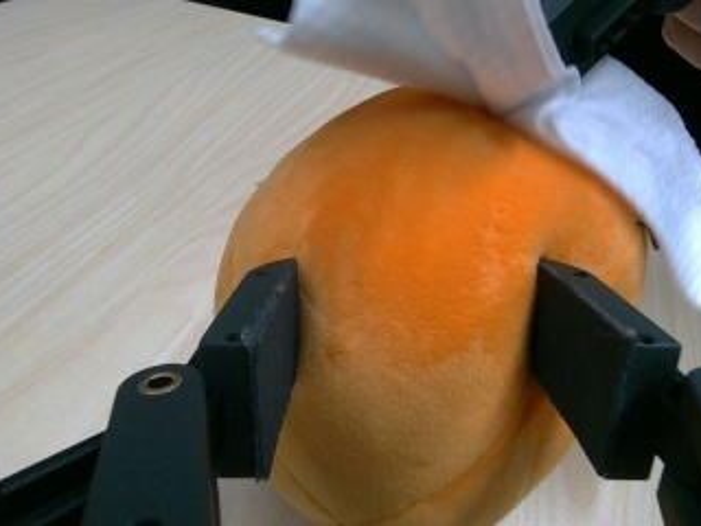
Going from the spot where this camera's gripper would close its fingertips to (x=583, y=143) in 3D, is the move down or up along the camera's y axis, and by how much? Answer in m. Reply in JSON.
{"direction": "up", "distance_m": 0.031}

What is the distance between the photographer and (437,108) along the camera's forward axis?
0.329 ft

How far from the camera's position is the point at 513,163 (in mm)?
92

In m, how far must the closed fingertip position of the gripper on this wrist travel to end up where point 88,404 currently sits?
0.128

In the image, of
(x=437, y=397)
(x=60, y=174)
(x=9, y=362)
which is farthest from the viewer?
(x=60, y=174)

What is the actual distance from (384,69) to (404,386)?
0.219 ft

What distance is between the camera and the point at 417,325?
84 millimetres

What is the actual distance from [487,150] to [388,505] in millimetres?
69

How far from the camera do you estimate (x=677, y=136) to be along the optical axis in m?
0.118

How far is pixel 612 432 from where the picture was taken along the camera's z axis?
0.221 feet

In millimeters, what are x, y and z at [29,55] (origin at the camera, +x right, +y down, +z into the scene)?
(-244, -158, 369)

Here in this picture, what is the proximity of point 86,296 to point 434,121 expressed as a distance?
0.563ft

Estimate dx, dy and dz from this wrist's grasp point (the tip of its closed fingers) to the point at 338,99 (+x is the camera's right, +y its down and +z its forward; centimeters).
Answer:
(-2.4, -12.8, 24.1)

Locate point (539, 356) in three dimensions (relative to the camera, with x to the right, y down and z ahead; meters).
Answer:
(0.036, 0.018, 0.089)

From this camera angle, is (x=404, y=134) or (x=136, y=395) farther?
(x=404, y=134)

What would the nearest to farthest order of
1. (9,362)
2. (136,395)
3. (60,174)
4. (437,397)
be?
(136,395), (437,397), (9,362), (60,174)

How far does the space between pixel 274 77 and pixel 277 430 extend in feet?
1.126

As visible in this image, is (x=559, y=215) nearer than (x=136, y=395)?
No

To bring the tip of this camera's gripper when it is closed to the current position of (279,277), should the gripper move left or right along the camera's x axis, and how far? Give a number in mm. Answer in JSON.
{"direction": "left", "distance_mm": 28}

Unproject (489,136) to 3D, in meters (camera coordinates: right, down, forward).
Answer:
(0.028, -0.025, 0.094)

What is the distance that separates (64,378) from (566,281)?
0.174 meters

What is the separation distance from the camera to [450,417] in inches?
3.24

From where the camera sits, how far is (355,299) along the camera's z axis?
3.44 inches

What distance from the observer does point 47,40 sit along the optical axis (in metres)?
0.391

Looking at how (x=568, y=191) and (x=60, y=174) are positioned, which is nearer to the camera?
(x=568, y=191)

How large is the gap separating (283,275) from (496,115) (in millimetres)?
55

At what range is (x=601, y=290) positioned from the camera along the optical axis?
80 millimetres
